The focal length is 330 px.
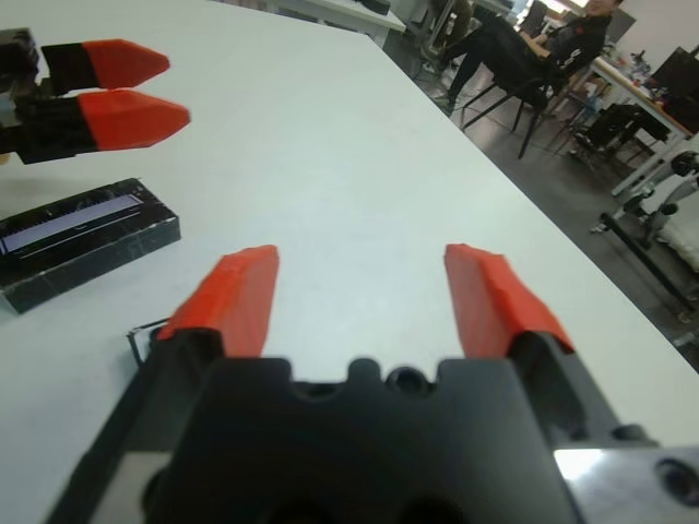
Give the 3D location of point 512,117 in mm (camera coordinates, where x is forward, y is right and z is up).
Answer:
(3242, 1525, 1648)

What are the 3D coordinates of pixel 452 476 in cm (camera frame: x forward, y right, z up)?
(4.4, 1.2, -2.6)

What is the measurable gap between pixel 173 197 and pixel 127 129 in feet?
0.351

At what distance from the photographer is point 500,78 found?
2474mm

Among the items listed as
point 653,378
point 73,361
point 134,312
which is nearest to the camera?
point 73,361

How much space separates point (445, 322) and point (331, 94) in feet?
1.342

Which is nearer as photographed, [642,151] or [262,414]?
[262,414]

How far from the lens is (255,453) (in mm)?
46

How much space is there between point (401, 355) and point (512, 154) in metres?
2.902

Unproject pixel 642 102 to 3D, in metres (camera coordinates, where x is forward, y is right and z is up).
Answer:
(2.626, 2.335, 1.490)

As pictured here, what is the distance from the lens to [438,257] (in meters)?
0.367

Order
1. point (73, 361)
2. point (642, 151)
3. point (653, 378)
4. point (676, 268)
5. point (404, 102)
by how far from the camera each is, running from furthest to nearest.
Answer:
point (642, 151) → point (676, 268) → point (404, 102) → point (653, 378) → point (73, 361)

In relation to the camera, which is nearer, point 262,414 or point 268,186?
point 262,414

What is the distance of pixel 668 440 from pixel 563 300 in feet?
0.571

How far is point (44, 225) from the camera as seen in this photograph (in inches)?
7.98

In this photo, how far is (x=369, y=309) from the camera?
286 mm

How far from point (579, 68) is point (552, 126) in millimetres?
1551

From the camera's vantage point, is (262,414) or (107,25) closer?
(262,414)

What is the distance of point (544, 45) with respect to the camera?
7.723ft

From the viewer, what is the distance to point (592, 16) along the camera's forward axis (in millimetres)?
2040

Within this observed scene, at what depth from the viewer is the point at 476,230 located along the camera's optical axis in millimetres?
427

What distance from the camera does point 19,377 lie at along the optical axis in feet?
0.563

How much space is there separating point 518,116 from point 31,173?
12.041 ft
